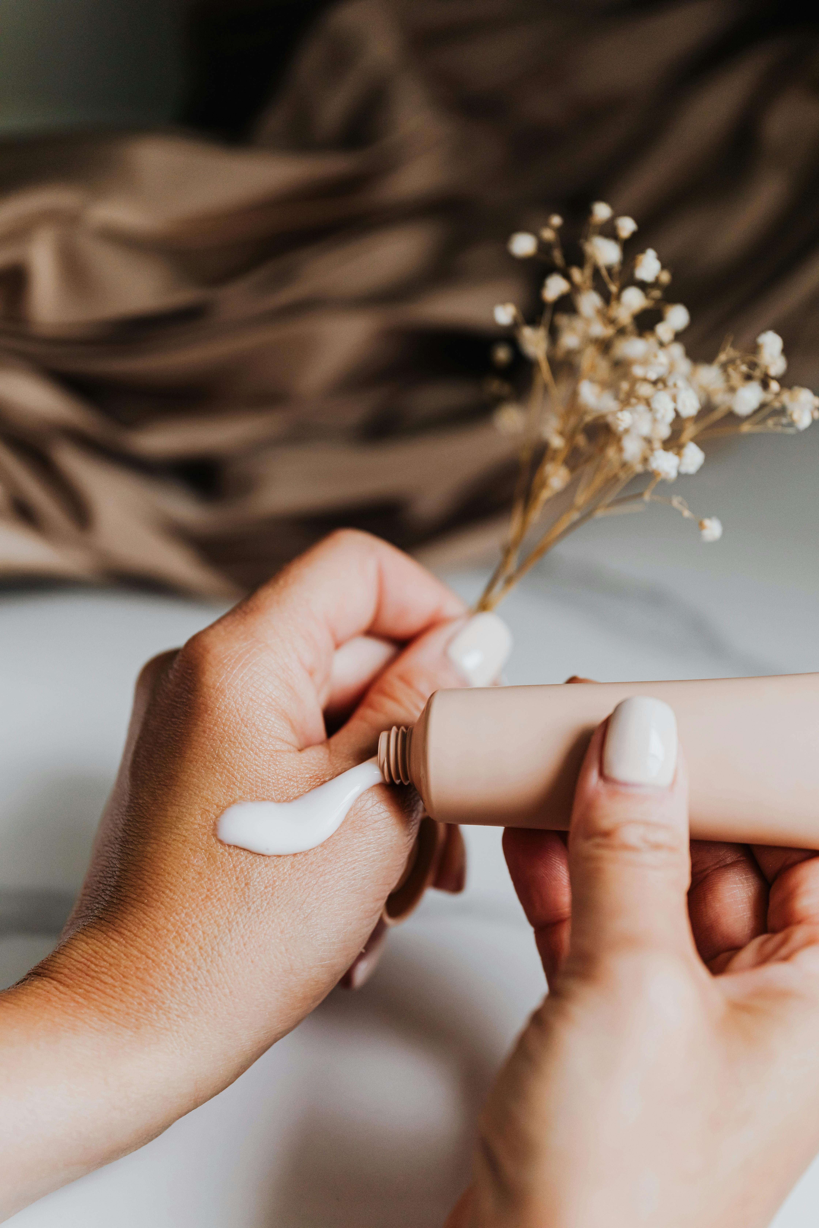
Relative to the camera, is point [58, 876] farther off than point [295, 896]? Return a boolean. true
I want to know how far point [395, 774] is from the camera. 0.234 m
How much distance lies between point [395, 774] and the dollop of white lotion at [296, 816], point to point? 0.021 m
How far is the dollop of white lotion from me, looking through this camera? 0.227 m
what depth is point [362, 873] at 0.230 m
